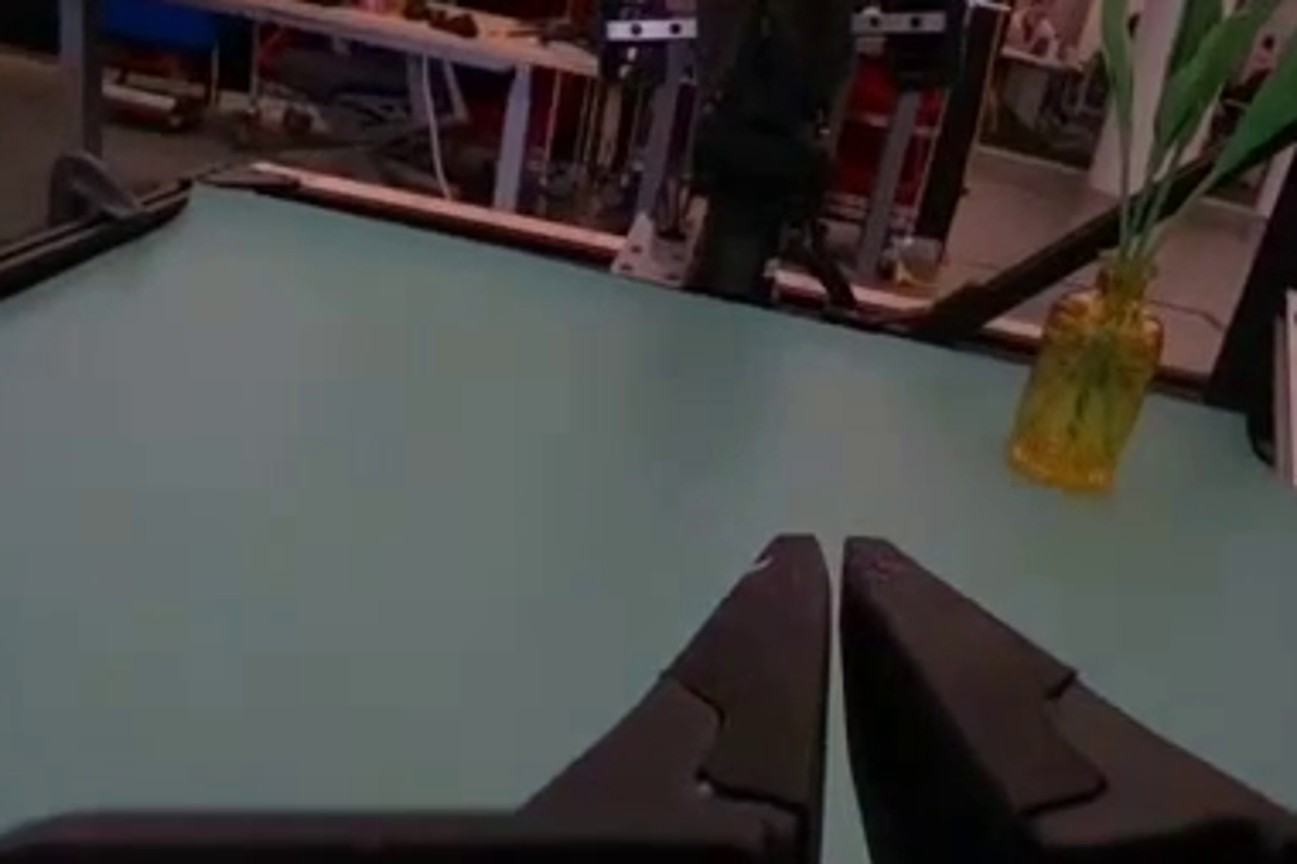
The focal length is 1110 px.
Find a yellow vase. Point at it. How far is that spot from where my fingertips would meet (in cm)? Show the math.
Where the fingertips would meet: at (843, 597), depth ~ 11.0 cm
Yellow vase: at (1093, 370), depth ~ 61.1 cm
Ahead = object depth - fingertip depth = 61.1 - 11.0 = 50.1 cm
Right of the fingertips ~ 18.5 cm
Down from the fingertips ~ -3.7 cm
Total distance = sqrt(ahead**2 + right**2 + down**2) = sqrt(50.1**2 + 18.5**2 + (-3.7)**2) = 53.5 cm
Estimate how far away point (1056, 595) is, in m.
0.498
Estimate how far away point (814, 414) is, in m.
0.635
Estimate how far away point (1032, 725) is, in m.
0.068
